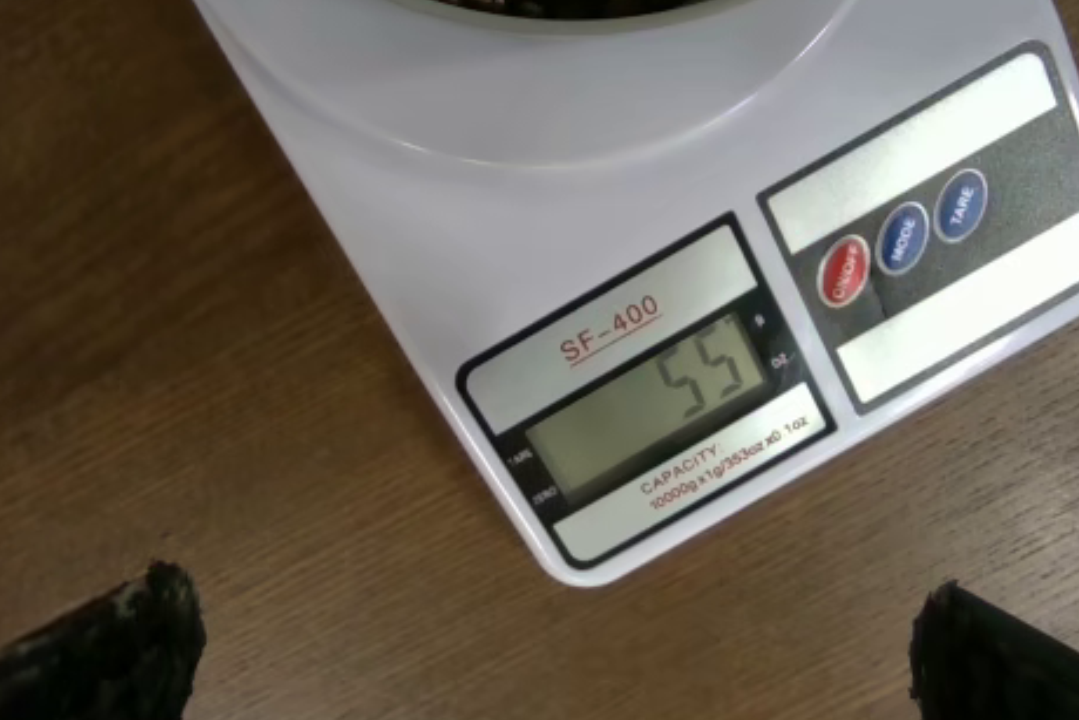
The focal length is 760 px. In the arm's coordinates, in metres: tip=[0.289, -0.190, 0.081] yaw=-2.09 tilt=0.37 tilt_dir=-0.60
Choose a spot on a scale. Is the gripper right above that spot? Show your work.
Scale: pixel (714, 219)
Going straight down, the gripper lands at: (556, 478)
Gap right in the picture: about 0.032 m
Gap up in the picture: about 0.056 m
Picture right, in the arm's axes = (cos(yaw), sin(yaw)) = (cos(-2.09), sin(-2.09)) = (-0.496, -0.868)
Picture up, in the arm's axes = (-sin(yaw), cos(yaw)) = (0.868, -0.496)
Move = gap right * picture right + gap up * picture up = 0.032 * (-0.496, -0.868) + 0.056 * (0.868, -0.496) = (0.033, -0.056) m
Goal = tip + move = (0.289, -0.190) + (0.033, -0.056) = (0.322, -0.246) m
Length of the move = sqrt(0.033^2 + (-0.056)^2) = 0.065 m
Lined up (within 0.02 m)? 0.065 >= 0.02, so no
